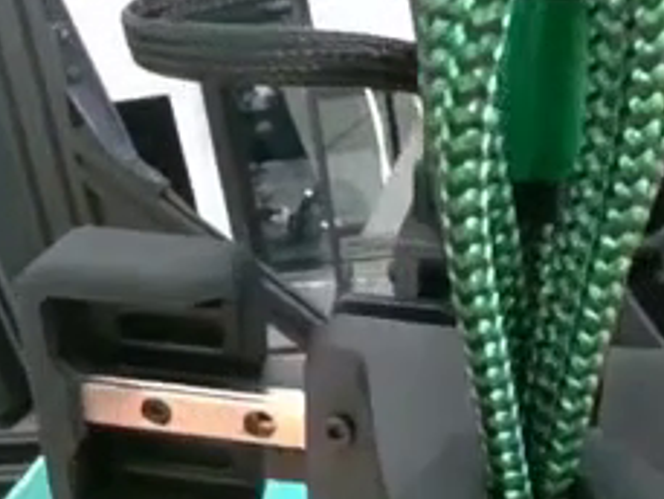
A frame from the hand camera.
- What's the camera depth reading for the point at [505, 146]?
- 8.4 cm.
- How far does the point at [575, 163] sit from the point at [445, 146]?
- 1.4 cm.
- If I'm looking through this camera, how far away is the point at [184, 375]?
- 16.9 cm.
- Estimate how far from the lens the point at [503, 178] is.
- 8.2 cm.
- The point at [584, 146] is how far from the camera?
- 8.2 cm.
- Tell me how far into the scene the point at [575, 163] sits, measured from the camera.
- 8.4 cm.
